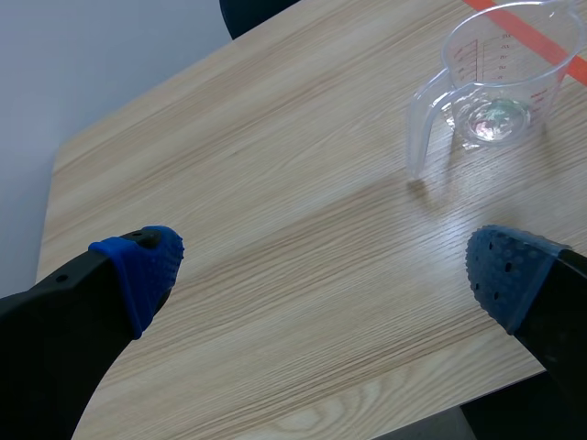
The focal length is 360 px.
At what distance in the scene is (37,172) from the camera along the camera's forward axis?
0.593 meters

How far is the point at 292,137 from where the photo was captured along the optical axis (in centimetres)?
42.6

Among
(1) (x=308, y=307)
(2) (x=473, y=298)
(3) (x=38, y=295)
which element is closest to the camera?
(3) (x=38, y=295)

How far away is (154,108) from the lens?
574mm

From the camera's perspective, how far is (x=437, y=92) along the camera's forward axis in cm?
27.8

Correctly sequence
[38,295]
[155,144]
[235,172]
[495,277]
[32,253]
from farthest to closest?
[32,253] → [155,144] → [235,172] → [495,277] → [38,295]

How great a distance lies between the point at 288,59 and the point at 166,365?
1.373 feet

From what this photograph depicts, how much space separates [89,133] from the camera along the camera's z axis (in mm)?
614

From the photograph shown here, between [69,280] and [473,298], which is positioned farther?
[473,298]

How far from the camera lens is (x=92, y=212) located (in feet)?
1.640

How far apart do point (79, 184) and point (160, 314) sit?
30.4cm

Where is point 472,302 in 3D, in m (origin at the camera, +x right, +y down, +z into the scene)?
(0.132, 0.057, 0.268)

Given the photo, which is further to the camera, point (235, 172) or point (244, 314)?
point (235, 172)

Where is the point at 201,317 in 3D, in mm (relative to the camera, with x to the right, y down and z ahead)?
(-93, 88, 350)

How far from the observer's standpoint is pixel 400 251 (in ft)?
1.011

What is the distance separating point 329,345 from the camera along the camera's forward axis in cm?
29.2

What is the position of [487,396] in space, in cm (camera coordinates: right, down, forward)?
(12.9, 11.5, 24.2)

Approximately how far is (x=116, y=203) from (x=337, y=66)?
0.346 metres

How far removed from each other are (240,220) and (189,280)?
8.3cm

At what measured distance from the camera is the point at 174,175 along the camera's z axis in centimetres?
47.2

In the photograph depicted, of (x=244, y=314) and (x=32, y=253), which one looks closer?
(x=244, y=314)

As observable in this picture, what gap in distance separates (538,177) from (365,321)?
186 millimetres

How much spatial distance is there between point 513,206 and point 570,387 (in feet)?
0.819
